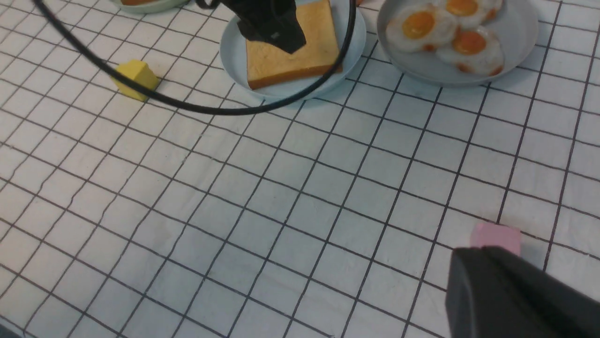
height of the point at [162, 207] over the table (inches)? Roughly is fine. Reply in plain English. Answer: It's 0 inches up.
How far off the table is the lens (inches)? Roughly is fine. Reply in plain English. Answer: The camera is at 16 inches.
